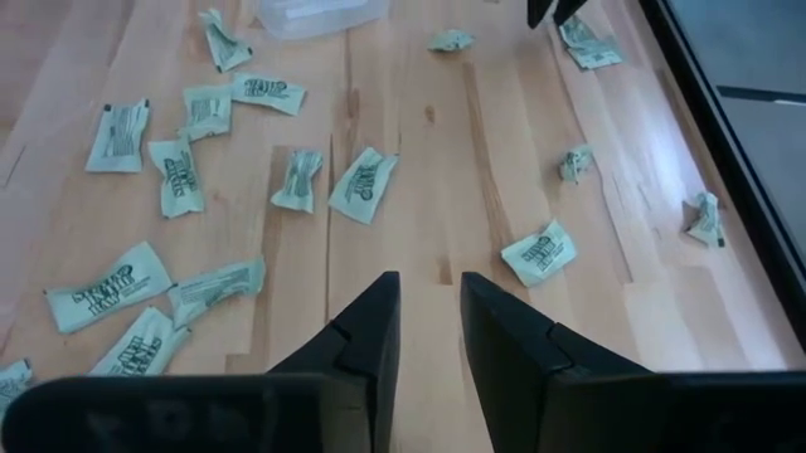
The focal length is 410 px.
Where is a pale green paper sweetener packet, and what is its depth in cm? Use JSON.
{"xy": [538, 256], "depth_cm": 30.5}
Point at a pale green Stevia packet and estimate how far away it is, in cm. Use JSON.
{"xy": [197, 293], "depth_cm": 25.3}
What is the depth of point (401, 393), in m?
0.249
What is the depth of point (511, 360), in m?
0.072
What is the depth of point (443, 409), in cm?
24.9
